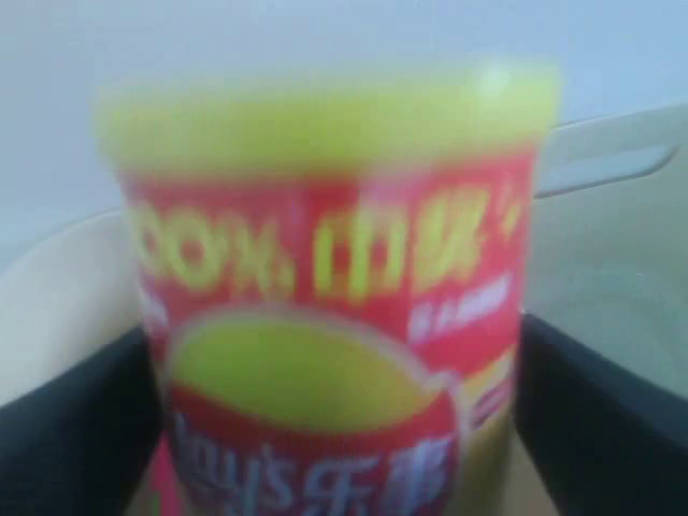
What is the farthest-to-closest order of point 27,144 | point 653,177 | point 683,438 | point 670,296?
point 670,296 > point 653,177 > point 27,144 > point 683,438

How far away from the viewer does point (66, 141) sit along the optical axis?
0.643ft

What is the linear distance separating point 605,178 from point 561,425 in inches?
8.04

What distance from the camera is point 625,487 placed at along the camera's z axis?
80mm

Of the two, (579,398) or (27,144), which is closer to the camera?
(579,398)

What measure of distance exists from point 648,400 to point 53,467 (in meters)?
0.088

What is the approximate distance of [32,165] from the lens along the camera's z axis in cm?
19.8

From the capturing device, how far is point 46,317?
20.7 cm

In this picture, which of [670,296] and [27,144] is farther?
[670,296]

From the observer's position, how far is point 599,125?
0.795 ft

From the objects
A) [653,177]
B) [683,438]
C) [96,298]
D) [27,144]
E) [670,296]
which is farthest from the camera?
[670,296]

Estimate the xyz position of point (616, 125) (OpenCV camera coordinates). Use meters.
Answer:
(0.125, -0.050, 0.243)

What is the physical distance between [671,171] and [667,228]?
4.0 centimetres

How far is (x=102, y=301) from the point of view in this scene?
22.6cm

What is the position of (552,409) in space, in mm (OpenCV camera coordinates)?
(38, 32, 98)

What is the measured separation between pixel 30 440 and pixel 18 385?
147mm

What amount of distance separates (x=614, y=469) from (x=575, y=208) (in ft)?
0.719

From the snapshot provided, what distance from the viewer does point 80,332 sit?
225 mm

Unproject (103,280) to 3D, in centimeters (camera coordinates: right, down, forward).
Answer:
(-9.9, 1.9, 22.1)

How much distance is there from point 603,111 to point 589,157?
0.023m

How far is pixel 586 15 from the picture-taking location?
206 millimetres

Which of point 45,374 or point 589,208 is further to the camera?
point 589,208

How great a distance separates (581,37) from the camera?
0.693ft
